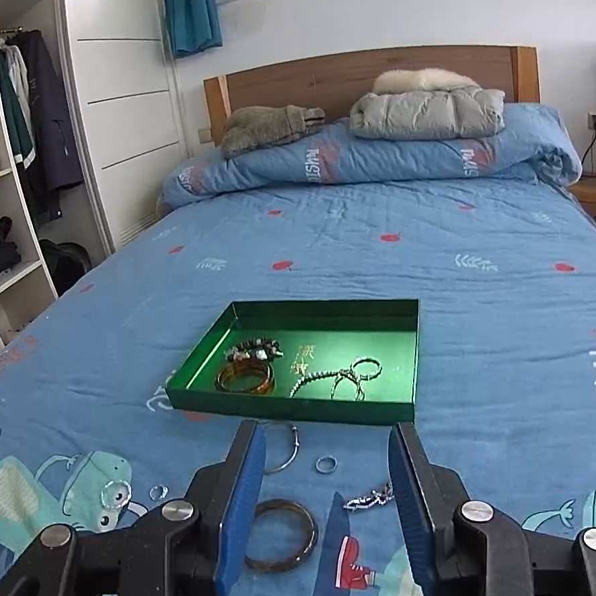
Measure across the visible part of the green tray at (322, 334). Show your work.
True size ≈ 30.8 cm
Edge pixels: (183, 362), (416, 362)
Apparent size = 416 - 183 = 233 px
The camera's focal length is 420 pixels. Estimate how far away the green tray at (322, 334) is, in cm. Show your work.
Depth = focal length × true size / apparent size = 420 × 30.8 / 233 = 55.5 cm
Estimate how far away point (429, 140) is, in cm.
129.7
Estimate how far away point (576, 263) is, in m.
0.720
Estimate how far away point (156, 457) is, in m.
0.434
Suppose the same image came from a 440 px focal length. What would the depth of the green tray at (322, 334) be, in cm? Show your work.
Depth = focal length × true size / apparent size = 440 × 30.8 / 233 = 58.2 cm
